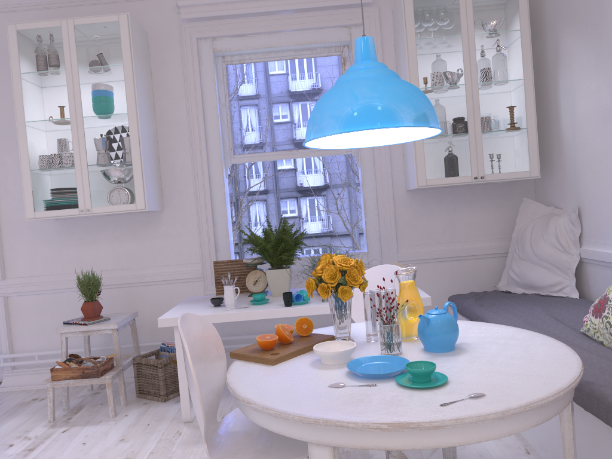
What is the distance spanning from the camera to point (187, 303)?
337 cm

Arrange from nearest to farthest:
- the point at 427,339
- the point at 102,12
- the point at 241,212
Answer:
the point at 427,339, the point at 102,12, the point at 241,212

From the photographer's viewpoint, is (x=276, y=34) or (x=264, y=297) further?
(x=276, y=34)

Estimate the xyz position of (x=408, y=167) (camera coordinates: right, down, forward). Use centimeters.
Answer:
(72, -44, 373)

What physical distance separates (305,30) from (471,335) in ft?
9.03

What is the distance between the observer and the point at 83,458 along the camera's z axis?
2662 mm

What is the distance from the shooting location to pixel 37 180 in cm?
353

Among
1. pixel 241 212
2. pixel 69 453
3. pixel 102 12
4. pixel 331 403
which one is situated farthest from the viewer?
pixel 241 212

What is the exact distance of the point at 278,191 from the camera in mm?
7249

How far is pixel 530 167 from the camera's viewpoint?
349 cm

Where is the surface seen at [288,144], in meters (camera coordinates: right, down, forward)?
(-0.13, -0.65, 4.05)

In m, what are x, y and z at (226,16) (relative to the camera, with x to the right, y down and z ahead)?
(-0.58, -1.56, 3.87)

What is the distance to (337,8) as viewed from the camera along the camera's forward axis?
12.7ft

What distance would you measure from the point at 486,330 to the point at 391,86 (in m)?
0.99

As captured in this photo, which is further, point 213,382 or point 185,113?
point 185,113

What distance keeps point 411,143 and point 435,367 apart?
2.31 m

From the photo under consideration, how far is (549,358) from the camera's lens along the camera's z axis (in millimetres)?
1629

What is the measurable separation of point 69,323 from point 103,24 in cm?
197

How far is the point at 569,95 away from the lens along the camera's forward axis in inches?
129

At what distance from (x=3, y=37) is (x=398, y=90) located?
335 cm

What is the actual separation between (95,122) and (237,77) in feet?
3.65

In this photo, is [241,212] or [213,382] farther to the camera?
[241,212]

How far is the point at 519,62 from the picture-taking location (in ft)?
11.4
